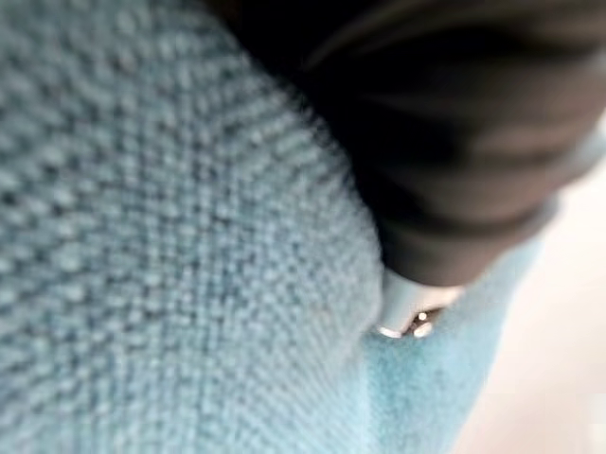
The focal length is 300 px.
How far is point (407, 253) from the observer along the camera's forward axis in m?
0.069

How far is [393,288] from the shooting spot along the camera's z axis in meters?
0.081

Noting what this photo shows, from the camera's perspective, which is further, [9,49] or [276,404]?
[276,404]

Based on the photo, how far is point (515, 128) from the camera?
0.044 meters

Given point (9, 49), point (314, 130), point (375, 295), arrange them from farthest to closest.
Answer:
point (375, 295) → point (314, 130) → point (9, 49)

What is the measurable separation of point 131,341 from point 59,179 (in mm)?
25

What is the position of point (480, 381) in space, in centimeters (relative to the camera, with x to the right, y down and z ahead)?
(6.5, 5.3, 11.4)

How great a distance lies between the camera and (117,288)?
4.4 centimetres

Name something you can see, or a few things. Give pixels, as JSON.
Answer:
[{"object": "blue cushion", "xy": [171, 237]}]

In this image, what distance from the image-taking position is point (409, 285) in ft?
0.258

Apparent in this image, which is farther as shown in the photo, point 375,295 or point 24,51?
point 375,295

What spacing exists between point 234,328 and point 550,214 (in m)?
0.066

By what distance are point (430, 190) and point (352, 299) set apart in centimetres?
2.9

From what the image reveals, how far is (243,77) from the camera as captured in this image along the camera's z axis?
4.8cm

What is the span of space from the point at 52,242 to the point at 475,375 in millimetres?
128

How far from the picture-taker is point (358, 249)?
2.57 inches

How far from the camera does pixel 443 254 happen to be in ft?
0.216

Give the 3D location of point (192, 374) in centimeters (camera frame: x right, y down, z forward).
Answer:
(-2.0, 2.2, 5.1)
